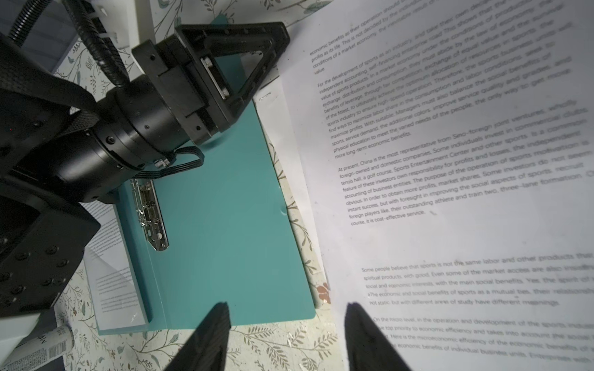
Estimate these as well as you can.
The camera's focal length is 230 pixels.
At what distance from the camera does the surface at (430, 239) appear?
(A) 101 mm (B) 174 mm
B
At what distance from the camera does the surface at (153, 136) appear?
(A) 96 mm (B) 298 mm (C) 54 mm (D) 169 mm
D
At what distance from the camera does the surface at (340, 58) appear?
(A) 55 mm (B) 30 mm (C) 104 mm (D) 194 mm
D
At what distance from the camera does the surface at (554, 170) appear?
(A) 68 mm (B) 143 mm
B
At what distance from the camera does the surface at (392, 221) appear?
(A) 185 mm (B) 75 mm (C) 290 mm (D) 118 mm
A
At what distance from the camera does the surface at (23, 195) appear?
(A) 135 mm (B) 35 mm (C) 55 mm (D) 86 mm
A
